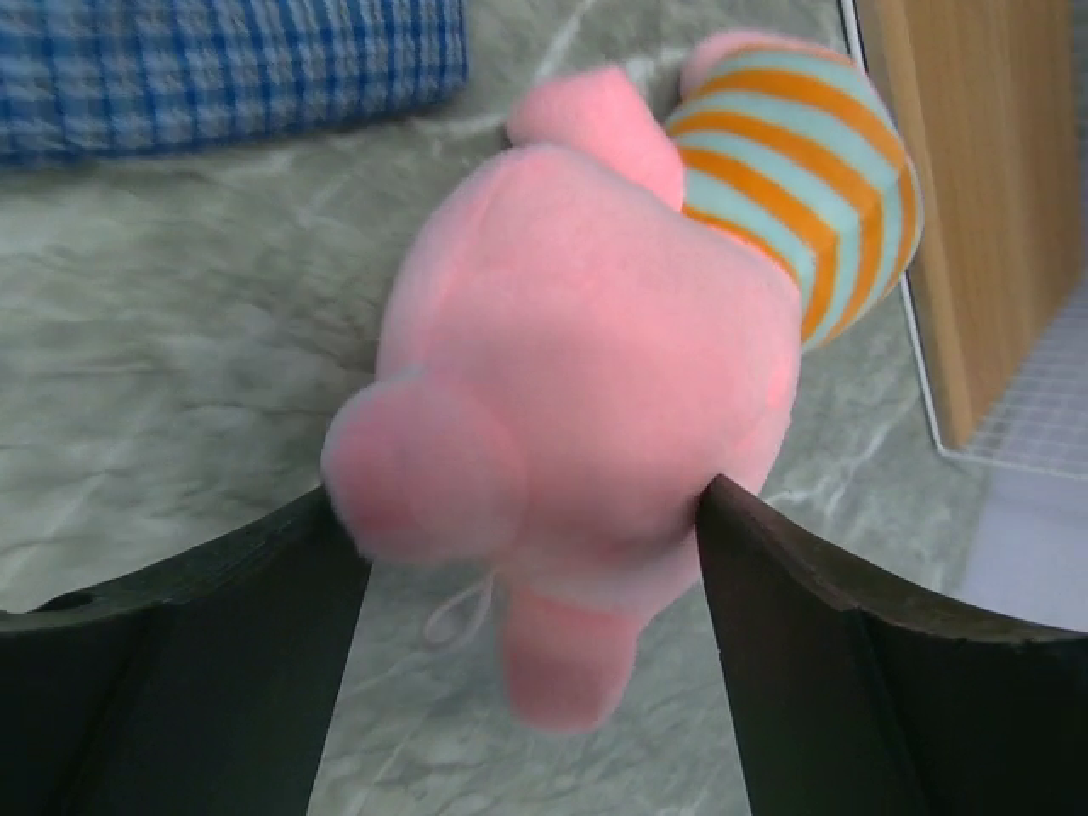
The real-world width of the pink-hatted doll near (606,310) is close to 9.1 cm.
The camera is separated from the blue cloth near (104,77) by 11.8 cm.
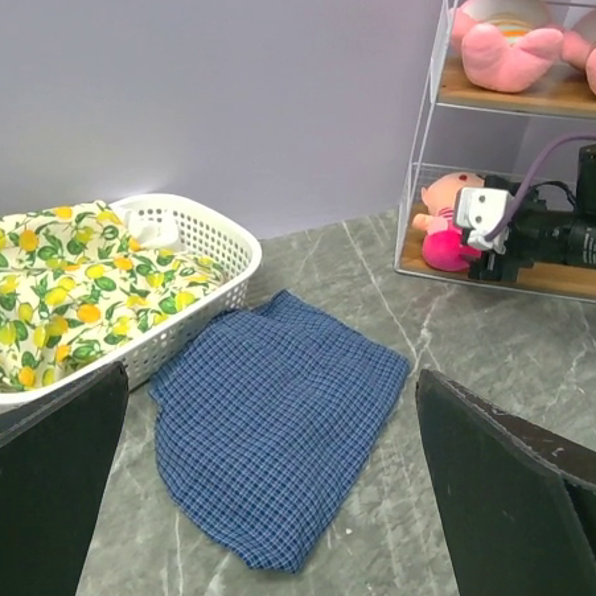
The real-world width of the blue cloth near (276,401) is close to 21.8 cm.
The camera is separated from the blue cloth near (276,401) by 50.2 cm.
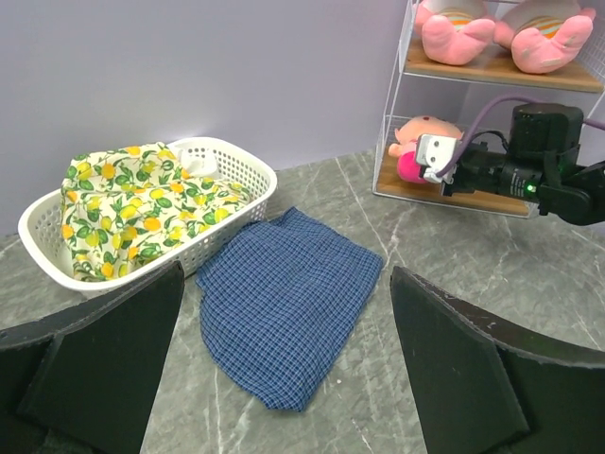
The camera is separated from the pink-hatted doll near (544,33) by 53.6 cm.
